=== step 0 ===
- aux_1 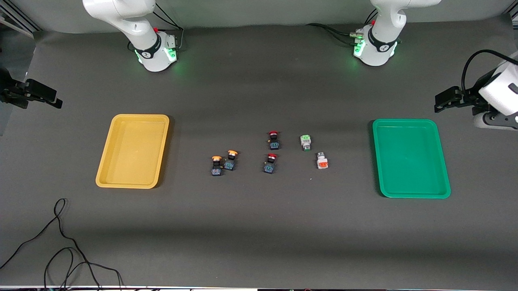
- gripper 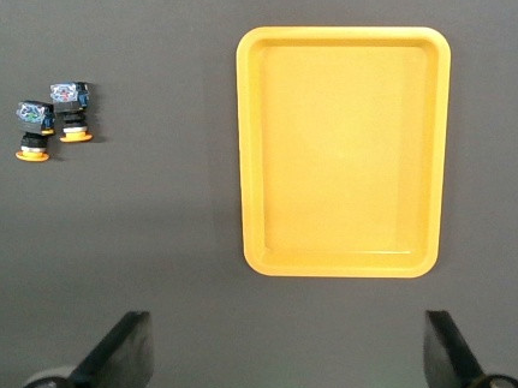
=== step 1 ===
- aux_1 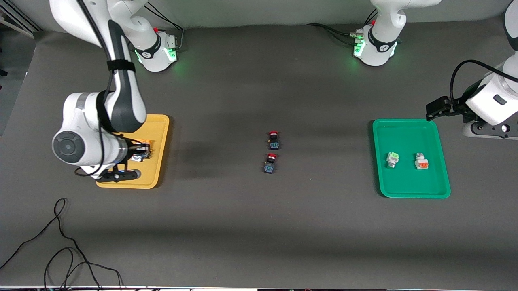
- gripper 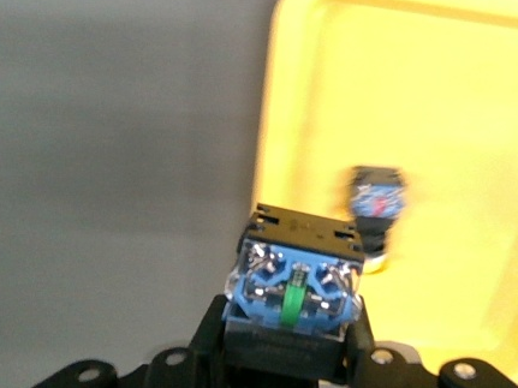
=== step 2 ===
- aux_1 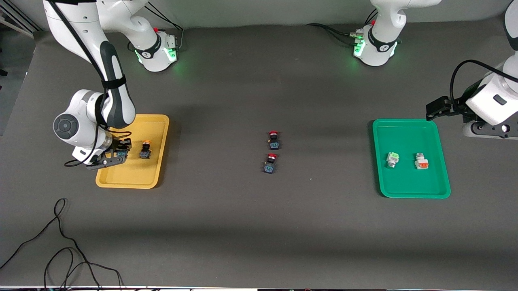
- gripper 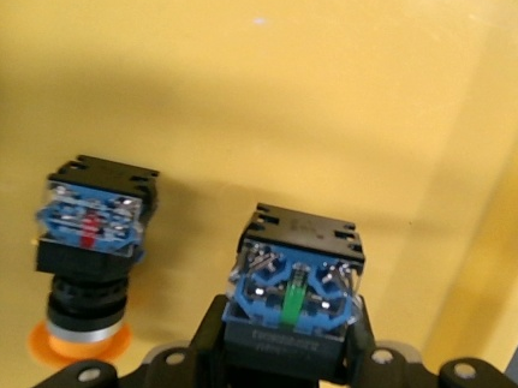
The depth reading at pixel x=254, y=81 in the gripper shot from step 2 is 181 mm.
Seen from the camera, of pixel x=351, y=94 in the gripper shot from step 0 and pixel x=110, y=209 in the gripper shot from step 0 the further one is pixel x=110, y=209 in the gripper shot from step 0.
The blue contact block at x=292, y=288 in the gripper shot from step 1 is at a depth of 128 mm.
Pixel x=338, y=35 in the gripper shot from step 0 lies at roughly 556 mm from the camera.
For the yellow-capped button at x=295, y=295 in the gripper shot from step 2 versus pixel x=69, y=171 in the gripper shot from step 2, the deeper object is pixel x=69, y=171 in the gripper shot from step 2.
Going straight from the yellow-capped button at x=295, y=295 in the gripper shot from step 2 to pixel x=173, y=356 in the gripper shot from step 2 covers 35 mm.
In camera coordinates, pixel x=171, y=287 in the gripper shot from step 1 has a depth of 401 mm.
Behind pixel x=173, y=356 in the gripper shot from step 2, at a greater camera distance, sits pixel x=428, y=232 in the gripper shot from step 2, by 81 mm.
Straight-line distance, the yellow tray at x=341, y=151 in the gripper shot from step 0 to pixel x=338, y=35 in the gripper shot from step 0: 153 mm.
